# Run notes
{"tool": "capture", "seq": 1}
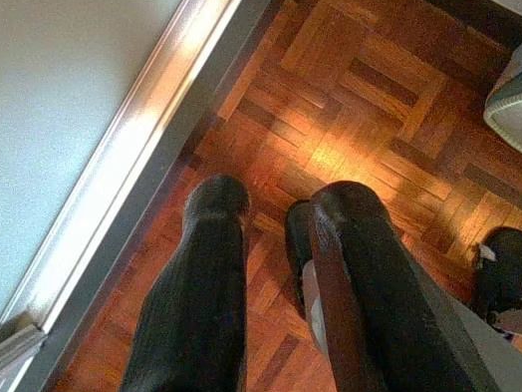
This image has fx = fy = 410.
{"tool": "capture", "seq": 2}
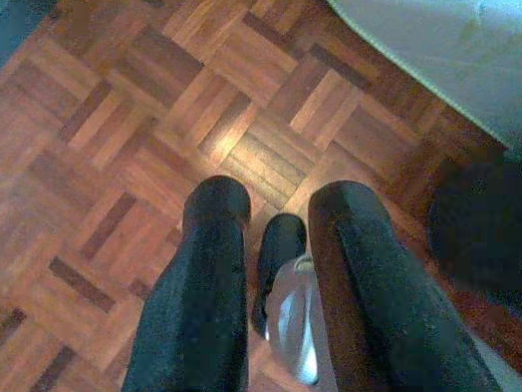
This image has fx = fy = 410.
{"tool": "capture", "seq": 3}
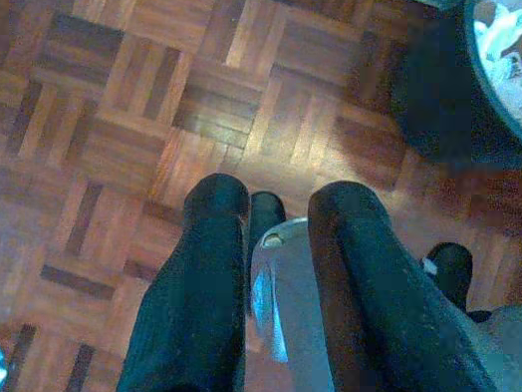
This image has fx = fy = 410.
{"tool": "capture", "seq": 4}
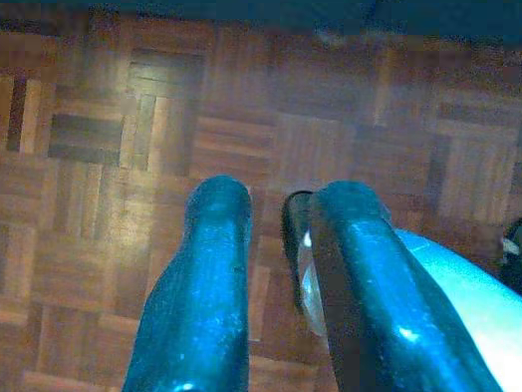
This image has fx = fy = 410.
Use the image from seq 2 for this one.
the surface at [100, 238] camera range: 63.9 cm.
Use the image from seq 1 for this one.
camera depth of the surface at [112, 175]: 55.4 cm.
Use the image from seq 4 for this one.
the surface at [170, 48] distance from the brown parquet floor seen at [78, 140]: 21.7 cm.
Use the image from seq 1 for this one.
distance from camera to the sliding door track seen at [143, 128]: 55.2 cm.
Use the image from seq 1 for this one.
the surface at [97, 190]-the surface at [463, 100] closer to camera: The surface at [97, 190].
